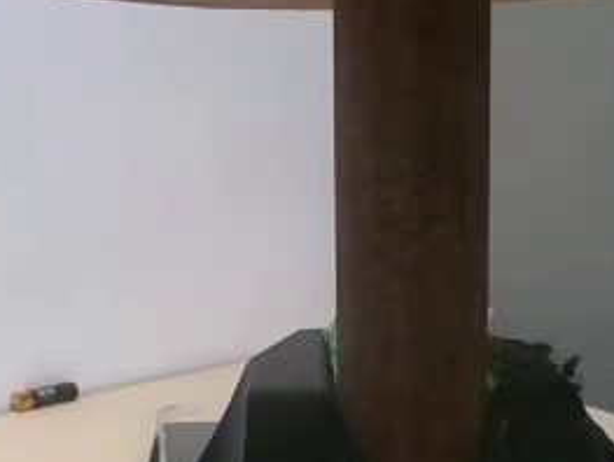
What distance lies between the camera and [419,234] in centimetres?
7.0

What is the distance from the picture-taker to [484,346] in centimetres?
7.3

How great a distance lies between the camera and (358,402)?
7.2cm

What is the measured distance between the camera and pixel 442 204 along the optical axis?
0.232 feet

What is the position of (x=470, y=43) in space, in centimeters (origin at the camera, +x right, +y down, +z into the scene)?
(1.3, -1.5, 7.3)

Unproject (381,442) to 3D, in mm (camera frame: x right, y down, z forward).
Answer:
(6, 16, 70)

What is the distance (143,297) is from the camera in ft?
2.383

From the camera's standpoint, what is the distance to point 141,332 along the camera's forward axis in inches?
28.75

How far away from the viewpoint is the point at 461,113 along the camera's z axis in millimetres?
72

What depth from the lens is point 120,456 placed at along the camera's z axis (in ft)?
1.924

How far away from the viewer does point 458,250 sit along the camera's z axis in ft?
0.232
